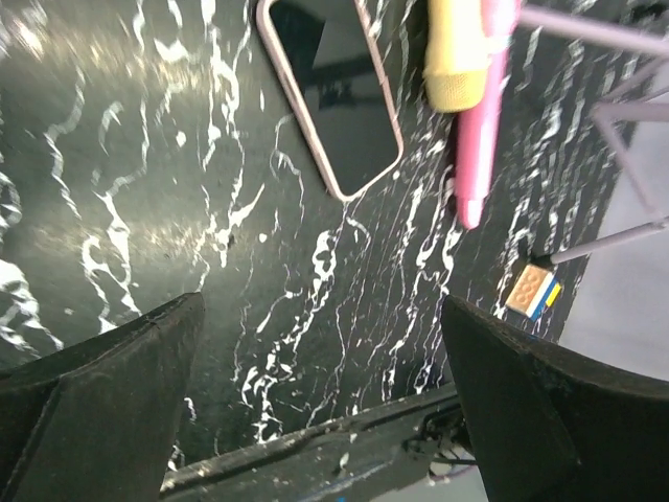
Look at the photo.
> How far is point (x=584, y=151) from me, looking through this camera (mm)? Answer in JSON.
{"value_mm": 558}
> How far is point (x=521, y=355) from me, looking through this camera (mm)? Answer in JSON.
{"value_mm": 91}
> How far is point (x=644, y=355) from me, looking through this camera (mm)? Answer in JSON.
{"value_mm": 650}
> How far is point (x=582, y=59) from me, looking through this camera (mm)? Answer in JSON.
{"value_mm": 480}
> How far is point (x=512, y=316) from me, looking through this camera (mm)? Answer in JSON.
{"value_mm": 587}
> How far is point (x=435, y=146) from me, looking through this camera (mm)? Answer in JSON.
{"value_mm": 379}
